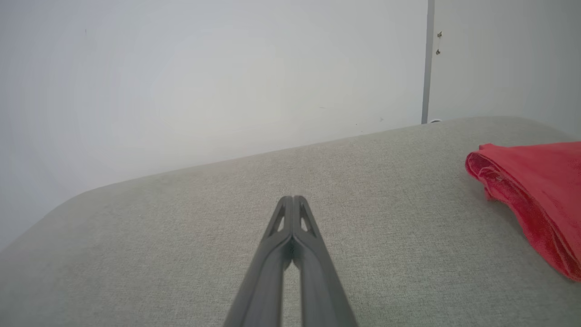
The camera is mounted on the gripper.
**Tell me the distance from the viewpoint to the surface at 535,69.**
502 mm

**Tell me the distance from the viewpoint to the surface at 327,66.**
536 mm

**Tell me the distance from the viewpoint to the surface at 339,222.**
247 mm

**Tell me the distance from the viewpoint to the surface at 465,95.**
552 mm

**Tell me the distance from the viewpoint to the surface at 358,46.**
509 mm

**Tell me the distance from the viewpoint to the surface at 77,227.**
397 mm

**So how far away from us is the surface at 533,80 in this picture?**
516 mm

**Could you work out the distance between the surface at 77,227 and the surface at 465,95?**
892 mm

